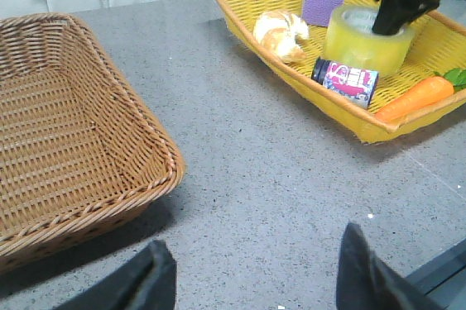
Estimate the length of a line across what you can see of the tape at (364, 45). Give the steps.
Actual size ≈ 10.9 cm
Edges: (329, 25), (408, 50)
Apparent size = √((408 - 329)² + (50 - 25)²) = 83 px
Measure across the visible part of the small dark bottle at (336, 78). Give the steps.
Actual size ≈ 7.8 cm
Edges: (312, 70), (374, 91)
Apparent size = √((374 - 312)² + (91 - 70)²) = 65 px
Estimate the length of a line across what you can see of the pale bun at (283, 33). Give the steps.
Actual size ≈ 7.3 cm
Edges: (260, 16), (302, 47)
Apparent size = √((302 - 260)² + (47 - 16)²) = 52 px
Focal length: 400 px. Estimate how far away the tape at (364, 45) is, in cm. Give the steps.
Distance = focal length · actual size / apparent size = 400 · 10.9 / 83 = 52.5 cm
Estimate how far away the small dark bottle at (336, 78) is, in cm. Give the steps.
Distance = focal length · actual size / apparent size = 400 · 7.8 / 65 = 48.0 cm
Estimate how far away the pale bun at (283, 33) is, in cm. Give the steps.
Distance = focal length · actual size / apparent size = 400 · 7.3 / 52 = 56.2 cm
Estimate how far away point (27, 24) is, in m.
0.485
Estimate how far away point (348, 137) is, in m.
0.490
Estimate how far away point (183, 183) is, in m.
0.411
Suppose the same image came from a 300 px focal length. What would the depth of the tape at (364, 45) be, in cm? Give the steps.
Distance = focal length · actual size / apparent size = 300 · 10.9 / 83 = 39.4 cm
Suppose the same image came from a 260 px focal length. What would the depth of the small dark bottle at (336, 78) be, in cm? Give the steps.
Distance = focal length · actual size / apparent size = 260 · 7.8 / 65 = 31.2 cm
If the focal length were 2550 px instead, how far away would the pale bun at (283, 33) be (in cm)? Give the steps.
Distance = focal length · actual size / apparent size = 2550 · 7.3 / 52 = 358.0 cm
